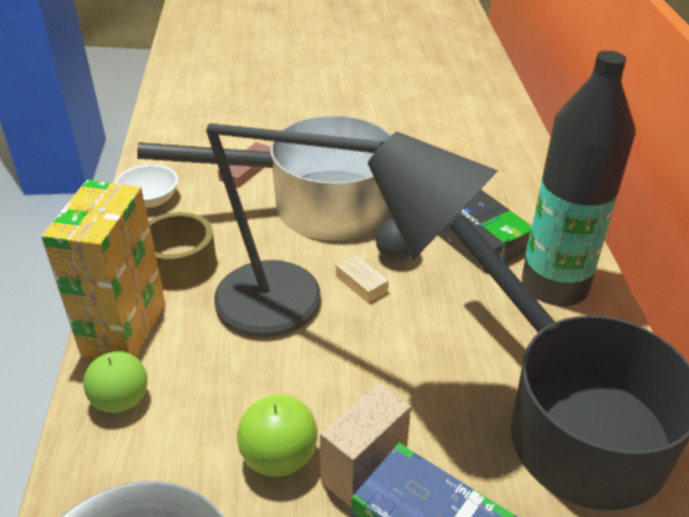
Along the optical axis, what's the offset from the pot located at 594,399 to pixel 513,191? In inches, please. Just the number. Answer: 11.8
Camera-to-pixel 109,340 range? In inches, please. Just the number. Answer: 32.5
What depth would a depth sensor at the camera report for the box located at 106,268? In inches, please. Just the number. Answer: 29.7
Estimate the distance between the camera and the bottle located at 579,186. In inches, please. Just the number. Answer: 31.4
How far into the scene is pixel 398,336, counting from the camera? In inches, please. Just the number. Answer: 34.4
Checking: how far is the box located at 106,268 from the bottle located at 579,186? In inches, please. Just the number. Answer: 19.6
At what distance from the camera does pixel 342,441 appear? In inches, please. Just the number. Answer: 26.4
